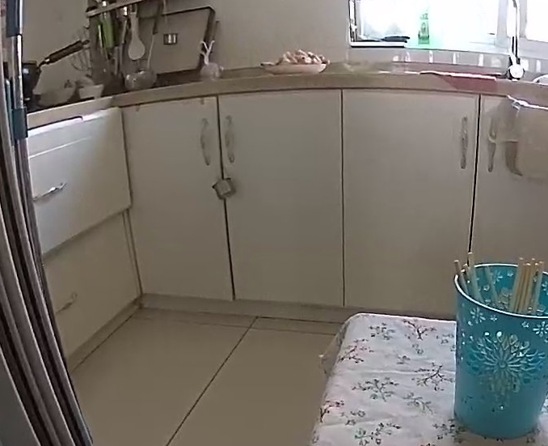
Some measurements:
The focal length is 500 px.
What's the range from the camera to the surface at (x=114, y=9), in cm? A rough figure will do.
about 188 centimeters
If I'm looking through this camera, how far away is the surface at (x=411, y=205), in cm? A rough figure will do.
about 137 centimeters
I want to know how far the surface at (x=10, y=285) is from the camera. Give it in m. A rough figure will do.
about 0.42 meters
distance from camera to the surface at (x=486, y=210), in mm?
about 1300 millimeters
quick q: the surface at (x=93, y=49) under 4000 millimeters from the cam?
yep
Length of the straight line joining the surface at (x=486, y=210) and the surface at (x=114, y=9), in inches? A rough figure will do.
about 64 inches
